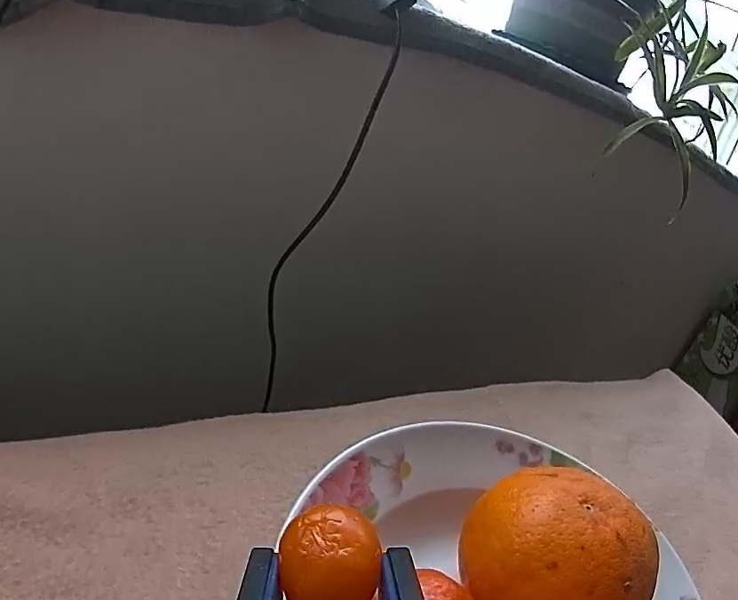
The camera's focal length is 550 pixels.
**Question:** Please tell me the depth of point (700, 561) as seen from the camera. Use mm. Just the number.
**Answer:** 239

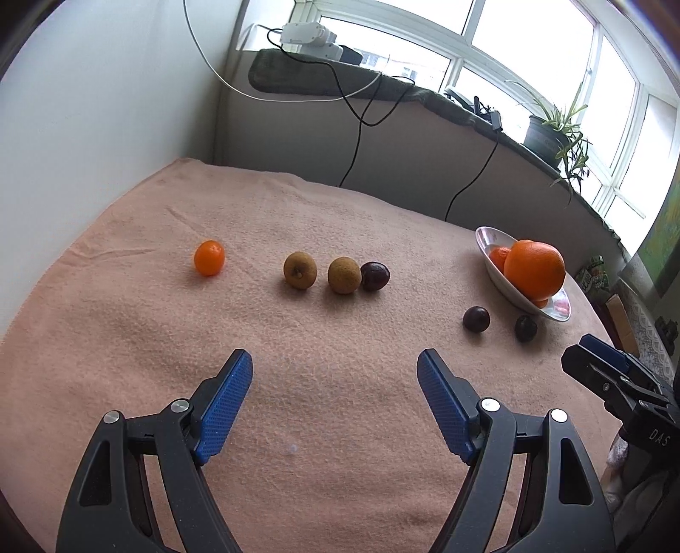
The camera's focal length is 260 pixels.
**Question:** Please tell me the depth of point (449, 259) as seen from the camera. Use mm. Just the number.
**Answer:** 287

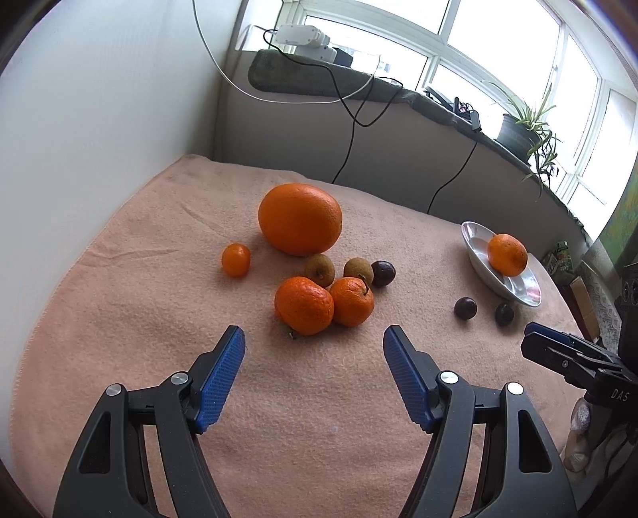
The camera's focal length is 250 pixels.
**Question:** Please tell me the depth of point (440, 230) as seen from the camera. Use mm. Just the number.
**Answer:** 355

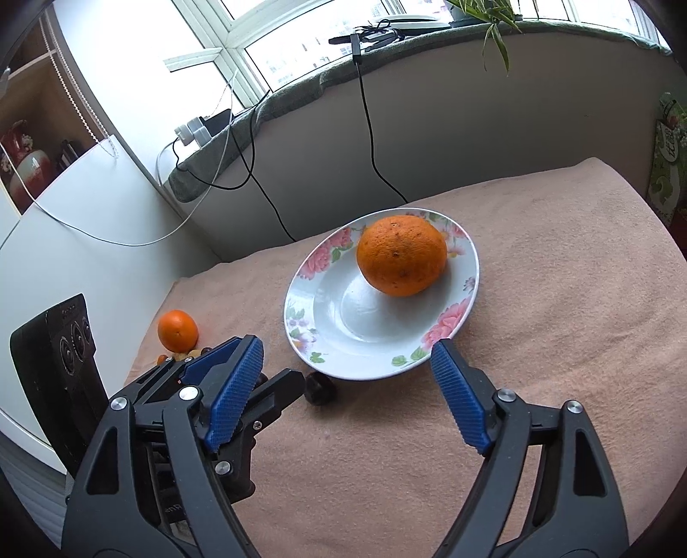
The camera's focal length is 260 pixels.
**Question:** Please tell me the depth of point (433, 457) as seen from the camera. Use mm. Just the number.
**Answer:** 132

